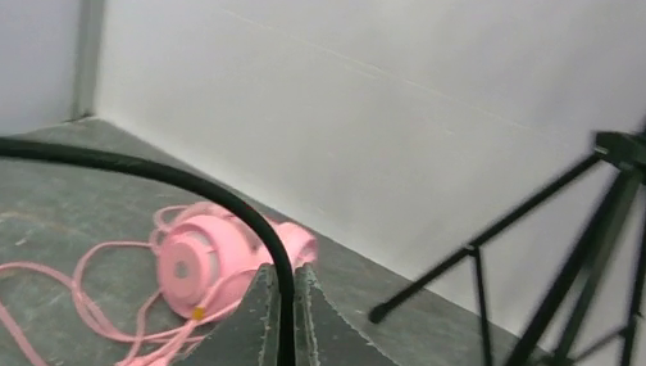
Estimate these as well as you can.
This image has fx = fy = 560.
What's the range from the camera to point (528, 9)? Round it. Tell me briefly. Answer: Approximately 64 centimetres.
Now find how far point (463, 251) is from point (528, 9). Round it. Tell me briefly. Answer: My estimate is 29 centimetres.
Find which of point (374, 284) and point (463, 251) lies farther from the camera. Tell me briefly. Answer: Point (374, 284), I'd say.
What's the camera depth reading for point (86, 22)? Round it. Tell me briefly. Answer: The depth is 90 centimetres.
